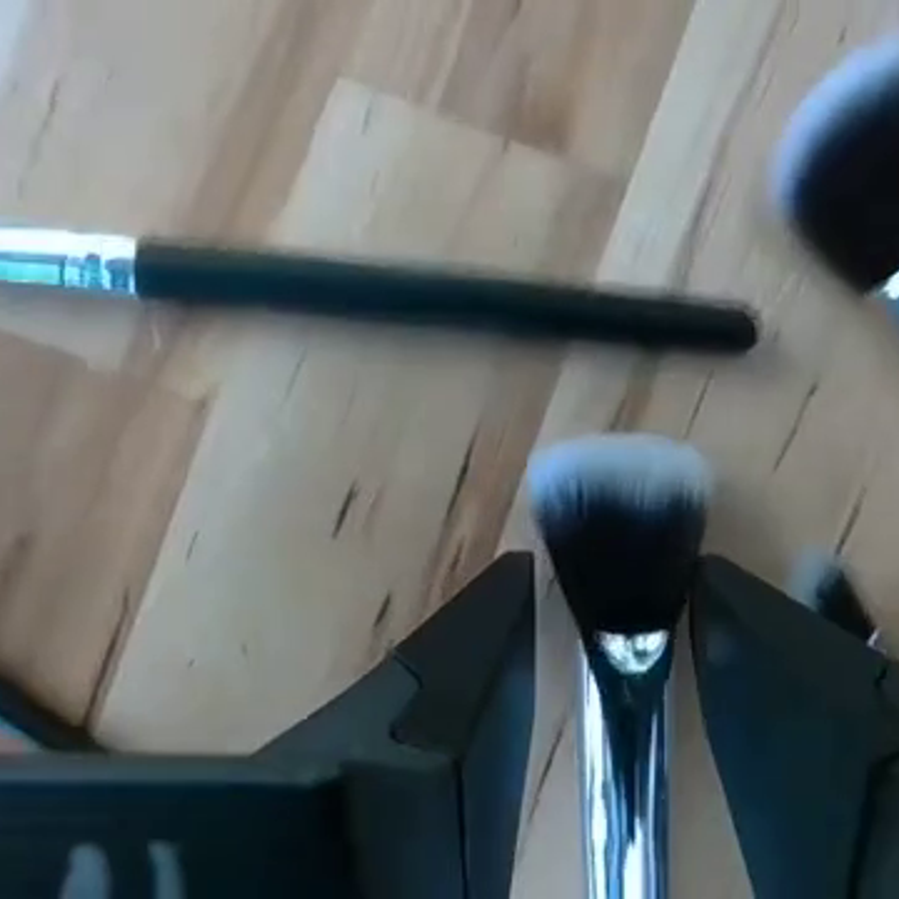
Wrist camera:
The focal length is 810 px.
To get my fingers lined up with the fluffy-tipped brush located at 620,540, which way and how far do I move sideways? Report lengths in mm.
Answer:
2 mm left
wrist cam: the fluffy-tipped brush located at 620,540 above or below the jaws' center line, how far
Report lengths in mm.
Answer:
14 mm up
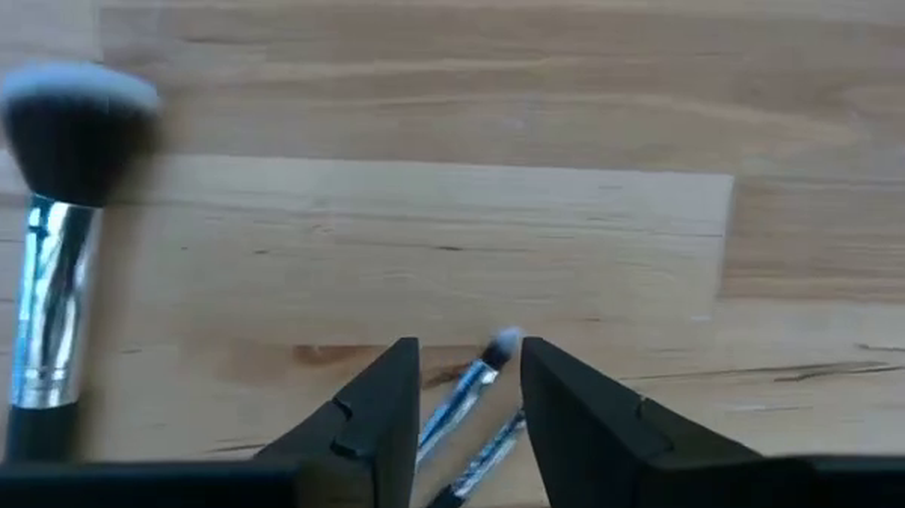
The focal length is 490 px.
To get my fingers lined up with the thick-headed brush located at 52,272, which way and how far do I move sideways?
A) 91 mm left B) 91 mm right
Answer:
A)
wrist cam: the thick-headed brush located at 52,272 above or below the jaws' center line, how far
A) 20 mm down B) 20 mm up
Answer:
B)
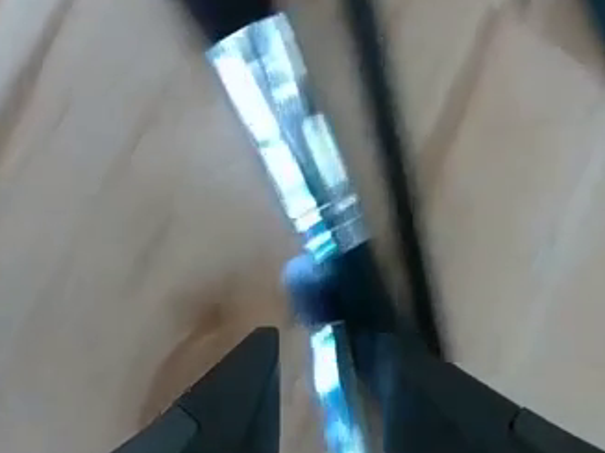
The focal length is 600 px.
To get my fingers lined up with the silver-ferruled brush located at 283,95, which way and how far do I move sideways? Report lengths in mm.
Answer:
10 mm left
wrist cam: the silver-ferruled brush located at 283,95 above or below the jaws' center line, how far
A) 47 mm up B) 47 mm down
Answer:
A)
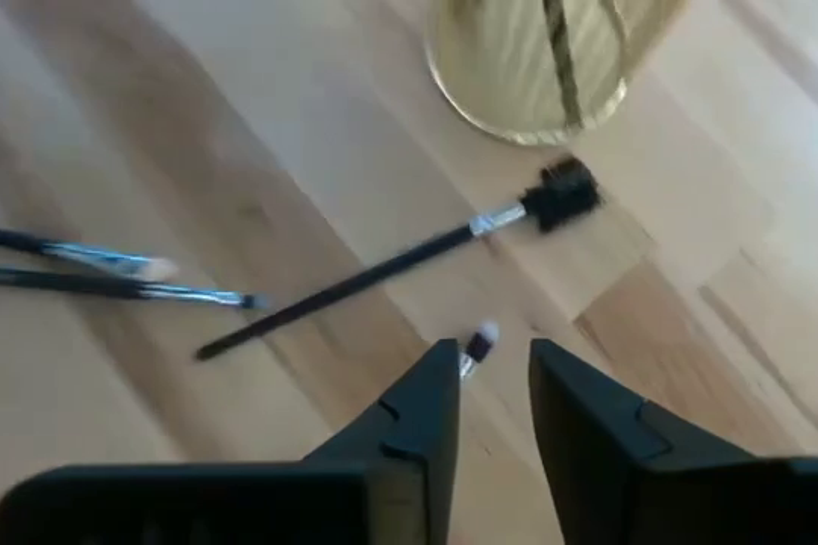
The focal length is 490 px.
To get my fingers lined up with the cup located at 544,68, which way and how far do I move sideways?
A) 21 mm right B) 21 mm left
Answer:
A)
wrist cam: the cup located at 544,68 above or below the jaws' center line, how far
A) 63 mm up B) 63 mm down
Answer:
A)
